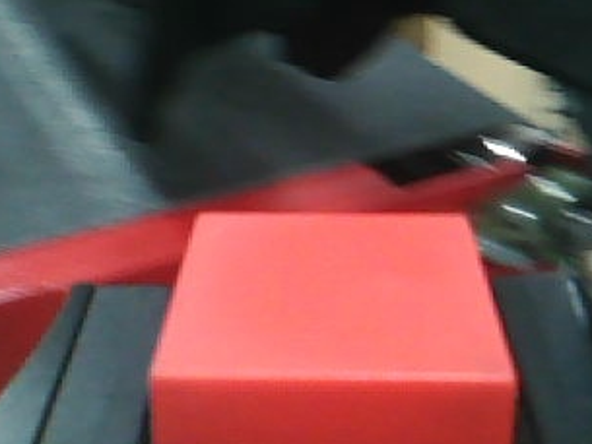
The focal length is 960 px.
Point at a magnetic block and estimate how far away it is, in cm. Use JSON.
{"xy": [334, 388], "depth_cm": 8.2}
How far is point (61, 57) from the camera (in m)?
0.822
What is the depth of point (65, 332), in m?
0.096
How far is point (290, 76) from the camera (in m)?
0.818
